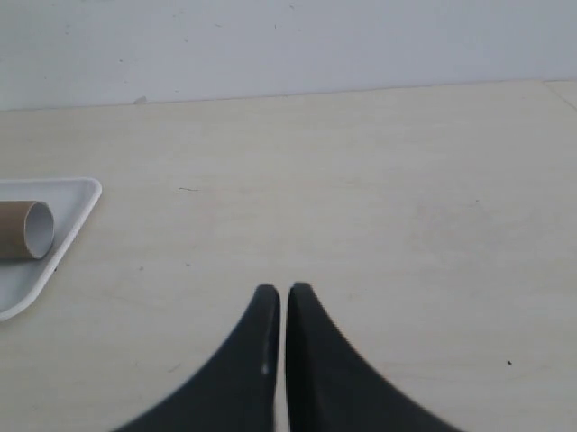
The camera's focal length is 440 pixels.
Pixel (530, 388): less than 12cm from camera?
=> no
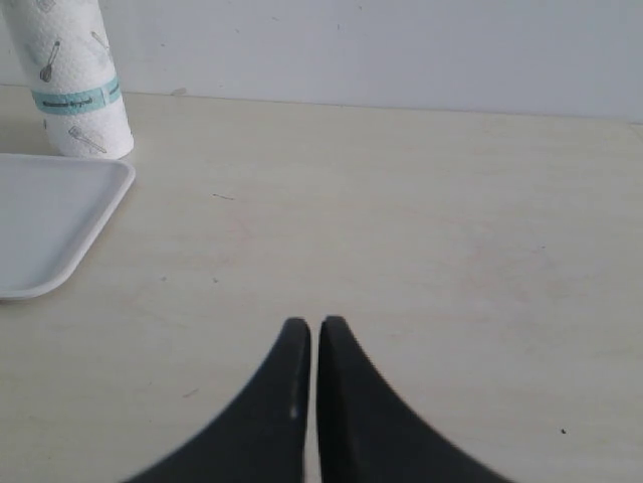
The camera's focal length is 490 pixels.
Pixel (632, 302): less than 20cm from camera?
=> no
